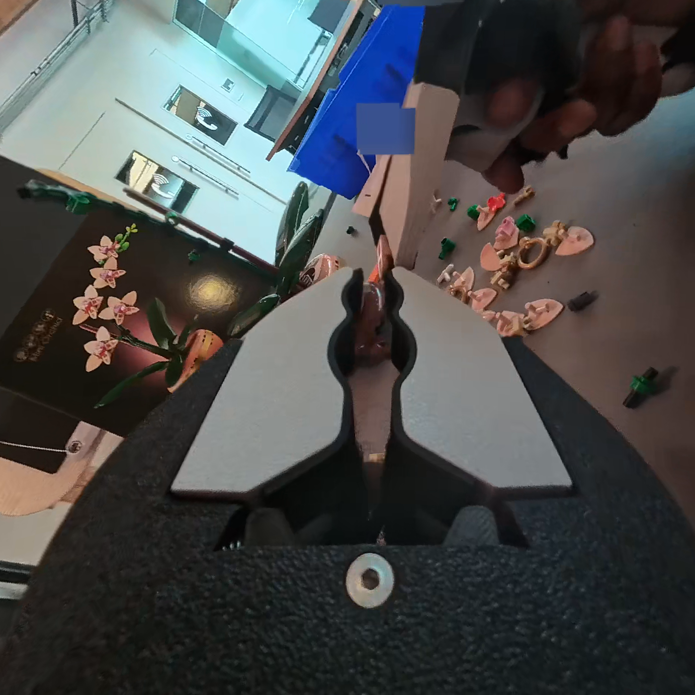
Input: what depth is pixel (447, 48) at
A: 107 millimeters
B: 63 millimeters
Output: A
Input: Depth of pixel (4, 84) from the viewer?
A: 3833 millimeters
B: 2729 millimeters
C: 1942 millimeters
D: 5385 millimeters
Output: A
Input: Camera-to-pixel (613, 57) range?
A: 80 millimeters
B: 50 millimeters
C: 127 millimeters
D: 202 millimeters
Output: C
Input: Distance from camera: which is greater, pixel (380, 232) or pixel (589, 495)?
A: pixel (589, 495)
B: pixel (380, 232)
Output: B
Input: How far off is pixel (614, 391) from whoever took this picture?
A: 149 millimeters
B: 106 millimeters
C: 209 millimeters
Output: A
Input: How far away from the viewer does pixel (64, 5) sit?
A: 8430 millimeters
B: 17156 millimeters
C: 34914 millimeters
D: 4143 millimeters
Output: D
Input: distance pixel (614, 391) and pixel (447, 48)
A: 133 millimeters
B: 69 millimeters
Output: A
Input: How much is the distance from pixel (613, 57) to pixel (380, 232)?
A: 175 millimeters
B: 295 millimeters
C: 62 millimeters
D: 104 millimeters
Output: D
